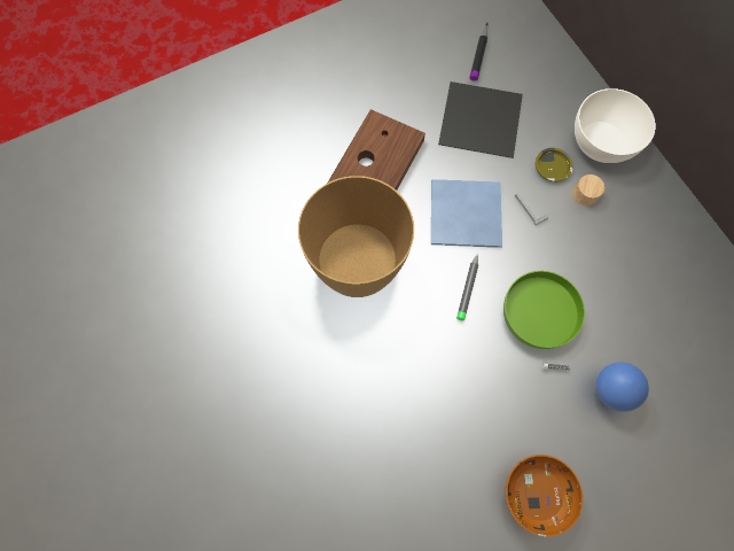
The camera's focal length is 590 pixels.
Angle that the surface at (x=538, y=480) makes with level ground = 0°
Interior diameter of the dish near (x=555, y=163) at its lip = 4.3 cm
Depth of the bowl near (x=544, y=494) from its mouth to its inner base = 2.3 cm
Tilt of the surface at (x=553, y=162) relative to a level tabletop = 0°
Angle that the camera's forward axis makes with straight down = 19°
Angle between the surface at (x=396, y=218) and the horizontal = 81°
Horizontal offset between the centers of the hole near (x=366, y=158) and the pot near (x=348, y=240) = 13.9 cm
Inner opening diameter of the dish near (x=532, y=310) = 9.5 cm
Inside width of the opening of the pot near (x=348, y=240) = 12.8 cm
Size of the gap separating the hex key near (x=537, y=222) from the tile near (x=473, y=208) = 1.9 cm
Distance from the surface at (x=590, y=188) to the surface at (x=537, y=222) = 8.0 cm
